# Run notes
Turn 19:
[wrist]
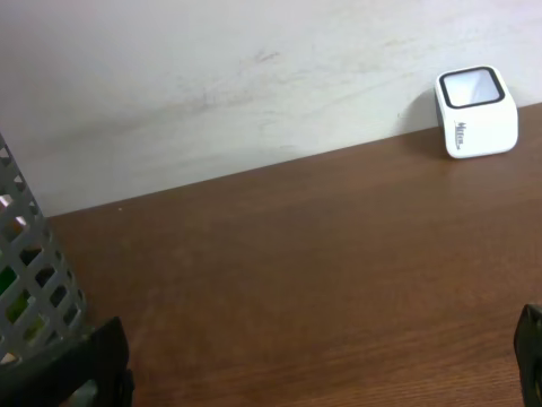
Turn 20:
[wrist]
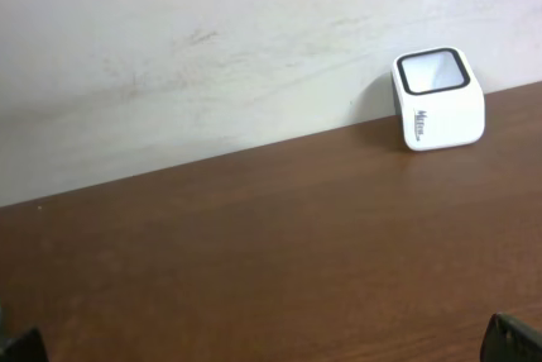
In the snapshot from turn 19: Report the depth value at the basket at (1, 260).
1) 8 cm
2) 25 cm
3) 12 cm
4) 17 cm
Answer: 2
